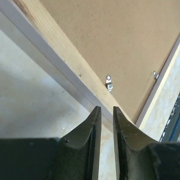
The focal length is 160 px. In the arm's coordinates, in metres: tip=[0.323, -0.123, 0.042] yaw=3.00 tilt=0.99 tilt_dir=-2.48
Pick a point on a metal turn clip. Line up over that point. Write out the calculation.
Metal turn clip: at (109, 82)
Where the gripper would land: (85, 103)
Offset right in the picture ~ 0.027 m
Offset up in the picture ~ 0.020 m
Picture right, in the arm's axes = (cos(yaw), sin(yaw)) = (cos(3.00), sin(3.00)) = (-0.990, 0.141)
Picture up, in the arm's axes = (-sin(yaw), cos(yaw)) = (-0.141, -0.990)
Move = offset right * picture right + offset up * picture up = 0.027 * (-0.990, 0.141) + 0.020 * (-0.141, -0.990) = (-0.030, -0.016) m
Target = tip + move = (0.323, -0.123) + (-0.030, -0.016) = (0.293, -0.139) m
Distance to move = sqrt((-0.030)**2 + (-0.016)**2) = 0.034 m
Already lined up (within 0.02 m)? 0.034 >= 0.02, so no
